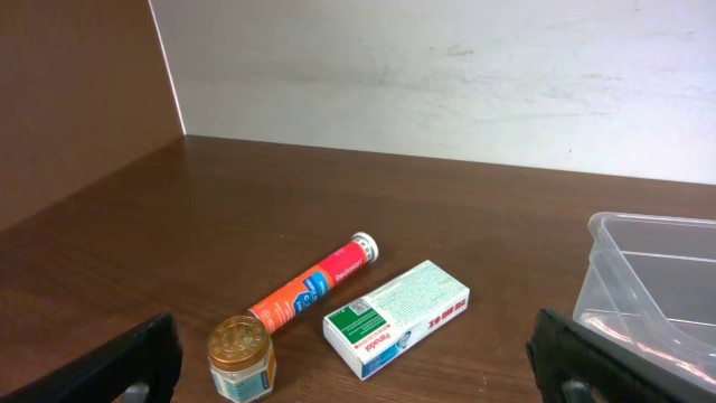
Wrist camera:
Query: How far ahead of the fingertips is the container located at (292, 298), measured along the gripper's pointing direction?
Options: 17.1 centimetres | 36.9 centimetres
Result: 17.1 centimetres
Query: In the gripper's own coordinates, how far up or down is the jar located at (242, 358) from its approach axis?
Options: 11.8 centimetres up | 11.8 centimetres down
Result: 11.8 centimetres down
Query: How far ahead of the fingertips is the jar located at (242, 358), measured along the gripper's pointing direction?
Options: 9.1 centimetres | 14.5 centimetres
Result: 9.1 centimetres
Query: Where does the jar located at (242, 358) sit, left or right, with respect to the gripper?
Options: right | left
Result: left
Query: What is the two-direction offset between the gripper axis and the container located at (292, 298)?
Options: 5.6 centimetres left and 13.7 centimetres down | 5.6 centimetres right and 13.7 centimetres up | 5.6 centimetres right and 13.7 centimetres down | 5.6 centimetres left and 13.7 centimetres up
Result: 5.6 centimetres left and 13.7 centimetres down
